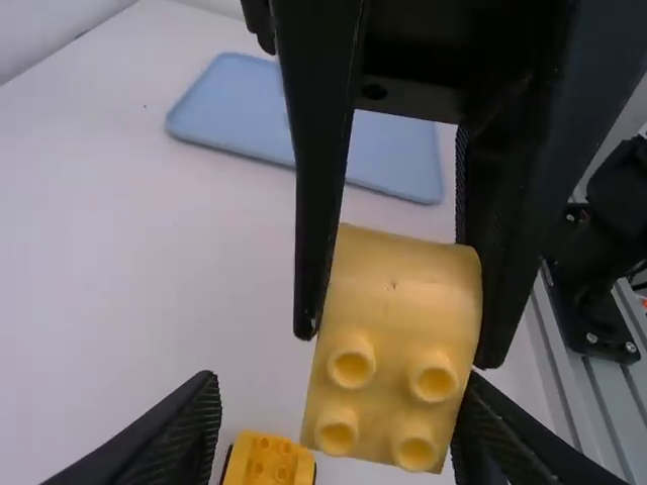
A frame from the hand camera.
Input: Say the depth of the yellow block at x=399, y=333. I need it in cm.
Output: ~7.7 centimetres.
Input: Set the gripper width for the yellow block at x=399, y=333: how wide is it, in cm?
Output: ~3.1 centimetres.
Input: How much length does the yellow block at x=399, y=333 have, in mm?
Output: ~48 millimetres.
